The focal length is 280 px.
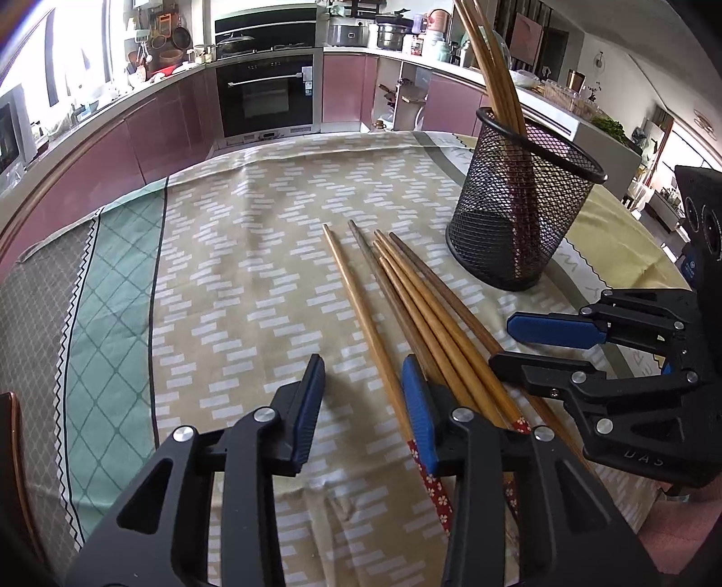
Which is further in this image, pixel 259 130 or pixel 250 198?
pixel 259 130

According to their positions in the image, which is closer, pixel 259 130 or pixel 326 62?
pixel 326 62

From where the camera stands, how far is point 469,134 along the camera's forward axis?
0.910 m

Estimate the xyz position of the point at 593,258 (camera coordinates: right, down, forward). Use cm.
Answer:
(23.1, -3.4, 20.6)

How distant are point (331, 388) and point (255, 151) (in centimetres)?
23.2

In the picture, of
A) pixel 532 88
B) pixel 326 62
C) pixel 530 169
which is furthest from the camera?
pixel 326 62

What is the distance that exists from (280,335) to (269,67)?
2.262m

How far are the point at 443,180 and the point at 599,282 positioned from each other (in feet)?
0.594

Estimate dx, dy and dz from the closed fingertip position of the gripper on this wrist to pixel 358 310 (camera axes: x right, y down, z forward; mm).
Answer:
(-2, -25, 18)

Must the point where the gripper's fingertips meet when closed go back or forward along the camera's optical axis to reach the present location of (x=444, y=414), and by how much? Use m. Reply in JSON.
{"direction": "back", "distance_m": 0.053}

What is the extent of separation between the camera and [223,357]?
0.126 metres

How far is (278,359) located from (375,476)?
71mm

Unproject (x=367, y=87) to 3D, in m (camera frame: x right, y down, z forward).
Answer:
(0.038, -1.633, 1.780)

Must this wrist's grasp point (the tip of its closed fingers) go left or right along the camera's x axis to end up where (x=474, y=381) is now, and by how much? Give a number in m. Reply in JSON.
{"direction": "right", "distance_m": 0.054}

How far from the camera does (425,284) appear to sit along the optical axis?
0.528 ft

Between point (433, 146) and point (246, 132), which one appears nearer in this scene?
point (433, 146)

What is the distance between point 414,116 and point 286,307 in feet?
5.468

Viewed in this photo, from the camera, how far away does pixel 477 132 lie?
863 millimetres

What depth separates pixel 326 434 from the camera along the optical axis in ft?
0.359

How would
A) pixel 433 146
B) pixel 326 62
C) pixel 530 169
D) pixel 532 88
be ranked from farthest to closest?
pixel 326 62 → pixel 532 88 → pixel 433 146 → pixel 530 169

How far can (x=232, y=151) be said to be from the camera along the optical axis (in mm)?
1832

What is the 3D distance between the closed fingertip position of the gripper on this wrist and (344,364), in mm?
8

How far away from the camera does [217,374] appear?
0.394 feet

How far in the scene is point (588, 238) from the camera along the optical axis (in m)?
0.227

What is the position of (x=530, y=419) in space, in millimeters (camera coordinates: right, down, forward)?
(88, 66, 115)

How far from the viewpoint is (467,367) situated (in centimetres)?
12.7

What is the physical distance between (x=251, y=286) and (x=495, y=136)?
0.160 m
